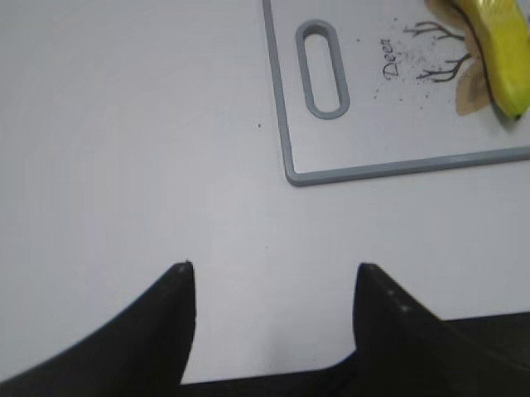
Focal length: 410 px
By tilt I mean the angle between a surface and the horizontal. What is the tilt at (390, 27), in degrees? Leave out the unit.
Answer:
0
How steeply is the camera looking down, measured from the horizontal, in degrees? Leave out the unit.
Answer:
71
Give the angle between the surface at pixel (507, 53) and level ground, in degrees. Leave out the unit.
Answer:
14
